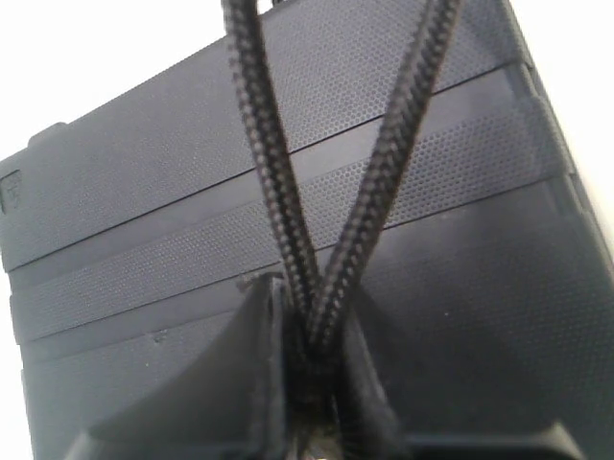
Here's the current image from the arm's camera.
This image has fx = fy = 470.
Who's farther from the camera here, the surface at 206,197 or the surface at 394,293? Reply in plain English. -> Depth comparison of the surface at 206,197 and the surface at 394,293: the farther is the surface at 206,197.
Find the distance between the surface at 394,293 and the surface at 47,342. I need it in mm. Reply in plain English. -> The distance separating the surface at 394,293 and the surface at 47,342 is roughly 174 mm.
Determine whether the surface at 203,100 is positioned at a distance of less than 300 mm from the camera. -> yes
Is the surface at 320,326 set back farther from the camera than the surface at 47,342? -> no
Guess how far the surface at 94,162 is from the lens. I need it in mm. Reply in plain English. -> The surface at 94,162 sits 219 mm from the camera.
